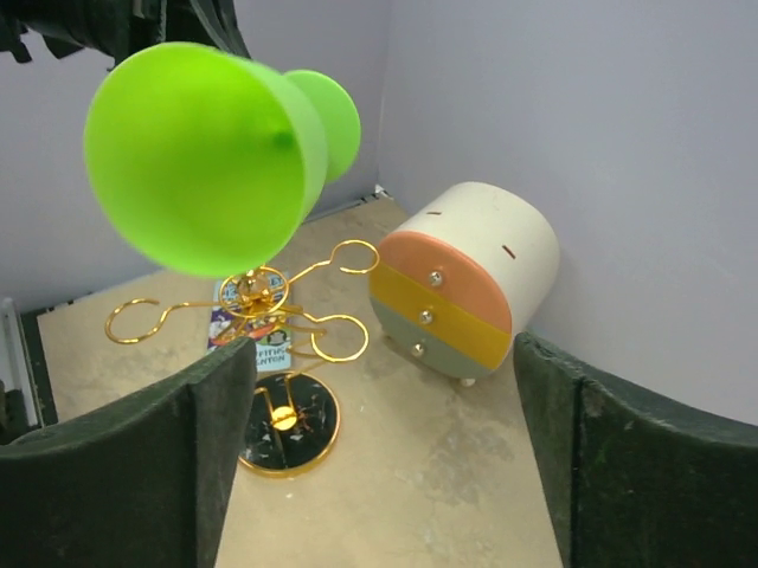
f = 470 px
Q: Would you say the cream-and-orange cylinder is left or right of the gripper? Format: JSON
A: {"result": "right"}
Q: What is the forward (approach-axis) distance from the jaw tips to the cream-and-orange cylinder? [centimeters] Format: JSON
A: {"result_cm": 29.3}
